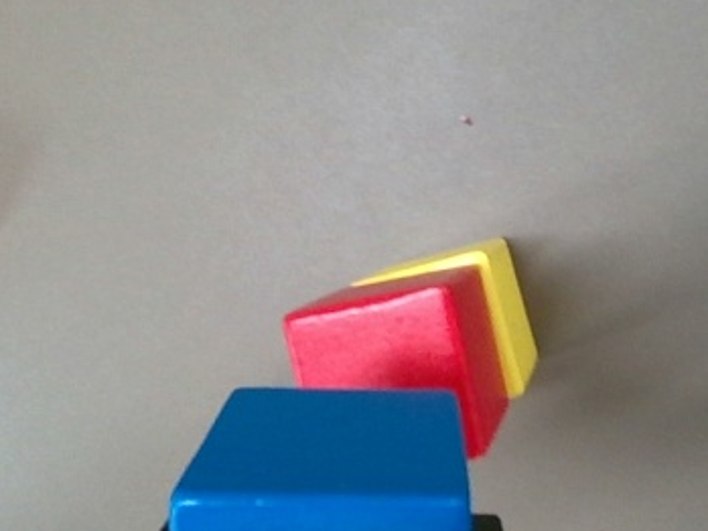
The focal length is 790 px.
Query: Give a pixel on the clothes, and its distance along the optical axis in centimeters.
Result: not in the image
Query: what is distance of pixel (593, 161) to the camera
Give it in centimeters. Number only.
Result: 28.4
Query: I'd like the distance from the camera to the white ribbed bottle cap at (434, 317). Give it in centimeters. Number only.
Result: not visible
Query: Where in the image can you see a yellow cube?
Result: (496, 302)
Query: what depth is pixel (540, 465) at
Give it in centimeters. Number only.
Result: 30.4
